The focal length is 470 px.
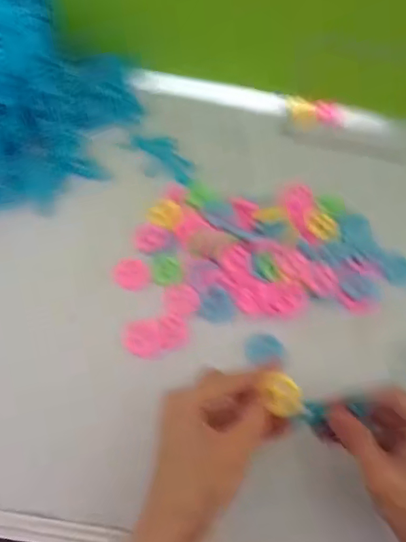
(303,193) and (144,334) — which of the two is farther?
(303,193)

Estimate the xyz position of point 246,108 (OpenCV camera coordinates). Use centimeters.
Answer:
(4.3, -18.0, 53.2)

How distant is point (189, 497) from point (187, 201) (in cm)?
26.7

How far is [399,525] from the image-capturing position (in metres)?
0.319

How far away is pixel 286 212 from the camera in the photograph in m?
0.466

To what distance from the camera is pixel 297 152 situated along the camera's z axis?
50.6 cm

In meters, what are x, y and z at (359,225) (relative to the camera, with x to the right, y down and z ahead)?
(0.144, -0.044, 0.476)

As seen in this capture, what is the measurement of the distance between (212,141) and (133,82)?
109 millimetres

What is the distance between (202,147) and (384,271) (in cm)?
21.3

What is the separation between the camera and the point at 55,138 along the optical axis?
46.1 centimetres

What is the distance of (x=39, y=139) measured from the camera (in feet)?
1.483

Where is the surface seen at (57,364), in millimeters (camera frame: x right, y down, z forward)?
(-153, 97, 474)

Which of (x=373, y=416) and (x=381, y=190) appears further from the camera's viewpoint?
(x=381, y=190)

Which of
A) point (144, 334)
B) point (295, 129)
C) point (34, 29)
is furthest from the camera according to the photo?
point (295, 129)

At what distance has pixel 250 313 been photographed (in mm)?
425

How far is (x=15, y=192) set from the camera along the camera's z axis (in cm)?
44.8

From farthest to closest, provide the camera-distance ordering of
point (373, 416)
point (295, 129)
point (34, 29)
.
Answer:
1. point (295, 129)
2. point (34, 29)
3. point (373, 416)

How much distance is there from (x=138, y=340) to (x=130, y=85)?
0.282m

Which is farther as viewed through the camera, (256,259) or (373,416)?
(256,259)

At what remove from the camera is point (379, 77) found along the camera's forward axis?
726 millimetres

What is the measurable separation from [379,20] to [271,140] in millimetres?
341

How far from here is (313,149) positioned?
50.8 cm

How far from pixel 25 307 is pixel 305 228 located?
0.286 metres
